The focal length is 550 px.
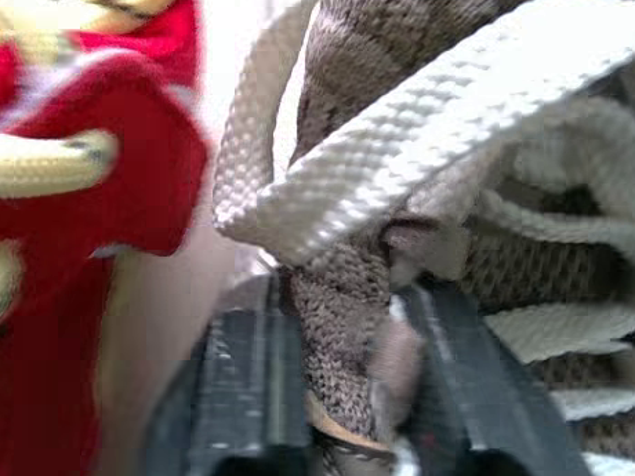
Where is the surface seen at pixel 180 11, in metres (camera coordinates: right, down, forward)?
(-0.020, -0.034, 0.080)

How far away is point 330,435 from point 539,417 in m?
0.03

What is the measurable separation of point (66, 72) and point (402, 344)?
53 mm

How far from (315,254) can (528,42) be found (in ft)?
0.12

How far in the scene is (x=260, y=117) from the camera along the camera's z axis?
0.08 meters

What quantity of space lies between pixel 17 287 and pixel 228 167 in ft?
0.12

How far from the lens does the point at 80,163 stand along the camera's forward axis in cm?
6.0

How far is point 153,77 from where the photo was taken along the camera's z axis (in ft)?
0.23

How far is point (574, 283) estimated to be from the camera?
87mm

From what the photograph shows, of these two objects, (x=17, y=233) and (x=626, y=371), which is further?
(x=626, y=371)

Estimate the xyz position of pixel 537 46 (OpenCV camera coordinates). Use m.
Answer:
(0.025, -0.021, 0.063)

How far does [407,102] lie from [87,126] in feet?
0.12

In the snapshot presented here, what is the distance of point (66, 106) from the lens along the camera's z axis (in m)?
0.06

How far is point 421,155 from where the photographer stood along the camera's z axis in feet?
0.21

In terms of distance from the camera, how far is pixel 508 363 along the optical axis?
6.7cm

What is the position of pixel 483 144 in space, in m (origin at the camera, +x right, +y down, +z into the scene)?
(0.018, -0.010, 0.061)

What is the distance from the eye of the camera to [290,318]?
76 mm

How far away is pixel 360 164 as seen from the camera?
0.07 metres

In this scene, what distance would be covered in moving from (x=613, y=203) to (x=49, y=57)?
7.8cm

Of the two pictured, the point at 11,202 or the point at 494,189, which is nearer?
the point at 11,202
